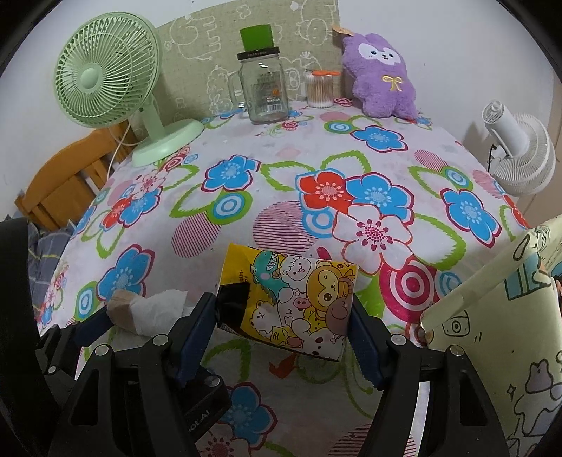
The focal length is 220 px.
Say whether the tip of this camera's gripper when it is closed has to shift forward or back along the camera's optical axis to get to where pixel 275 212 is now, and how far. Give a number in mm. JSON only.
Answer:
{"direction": "forward", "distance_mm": 71}

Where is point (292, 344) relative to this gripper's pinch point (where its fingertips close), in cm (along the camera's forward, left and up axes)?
(-3.4, -0.5, -1.3)

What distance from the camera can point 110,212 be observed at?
0.867ft

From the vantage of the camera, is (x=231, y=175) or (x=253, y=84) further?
(x=253, y=84)

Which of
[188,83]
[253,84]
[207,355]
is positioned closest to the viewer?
[207,355]

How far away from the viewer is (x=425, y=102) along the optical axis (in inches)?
15.68

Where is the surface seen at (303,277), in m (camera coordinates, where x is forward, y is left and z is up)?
(0.102, -0.012, -0.017)

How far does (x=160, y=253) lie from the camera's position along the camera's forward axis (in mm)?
191

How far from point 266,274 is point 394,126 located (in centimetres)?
35.2

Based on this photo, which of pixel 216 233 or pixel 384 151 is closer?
pixel 216 233

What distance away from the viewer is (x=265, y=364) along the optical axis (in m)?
0.120

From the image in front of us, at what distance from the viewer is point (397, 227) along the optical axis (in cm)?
16.8

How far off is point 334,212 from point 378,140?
168 mm

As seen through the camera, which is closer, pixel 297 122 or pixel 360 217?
pixel 360 217

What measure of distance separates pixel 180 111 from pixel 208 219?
40.9 centimetres

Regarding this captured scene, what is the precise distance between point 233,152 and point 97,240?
0.238 meters

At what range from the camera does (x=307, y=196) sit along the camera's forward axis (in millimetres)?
206

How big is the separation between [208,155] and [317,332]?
0.986 feet

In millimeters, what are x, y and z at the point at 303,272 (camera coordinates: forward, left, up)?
(103, -12, -15)

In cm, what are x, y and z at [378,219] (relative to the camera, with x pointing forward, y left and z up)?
(17.7, -8.8, 1.9)

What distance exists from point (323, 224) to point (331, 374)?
0.392 ft

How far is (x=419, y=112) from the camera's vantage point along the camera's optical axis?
1.132ft

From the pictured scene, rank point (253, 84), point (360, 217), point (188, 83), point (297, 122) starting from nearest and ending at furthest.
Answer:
point (360, 217), point (253, 84), point (297, 122), point (188, 83)

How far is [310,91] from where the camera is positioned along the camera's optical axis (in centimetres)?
35.7

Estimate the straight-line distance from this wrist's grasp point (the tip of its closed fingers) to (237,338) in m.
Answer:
0.041

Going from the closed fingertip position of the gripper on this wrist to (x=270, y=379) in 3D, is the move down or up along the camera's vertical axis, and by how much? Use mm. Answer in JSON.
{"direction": "down", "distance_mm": 48}

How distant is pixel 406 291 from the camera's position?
0.436 ft
